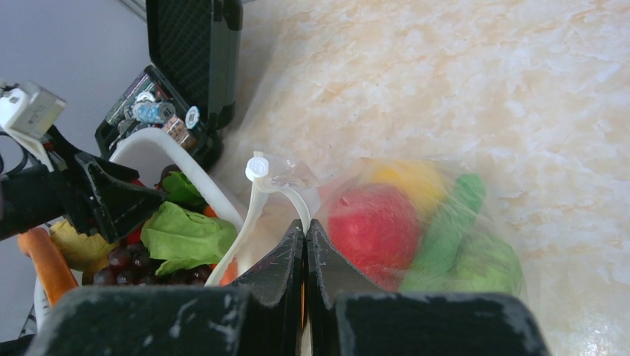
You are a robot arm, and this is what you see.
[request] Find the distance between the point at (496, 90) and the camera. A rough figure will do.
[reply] Somewhere near 38cm.
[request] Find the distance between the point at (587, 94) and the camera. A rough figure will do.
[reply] Somewhere near 33cm.
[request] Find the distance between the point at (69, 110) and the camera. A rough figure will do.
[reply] Somewhere near 72cm.
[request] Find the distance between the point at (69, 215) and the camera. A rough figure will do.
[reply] Somewhere near 31cm.
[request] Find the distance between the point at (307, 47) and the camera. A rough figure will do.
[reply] Somewhere near 56cm.
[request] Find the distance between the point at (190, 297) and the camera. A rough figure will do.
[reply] Somewhere near 3cm.
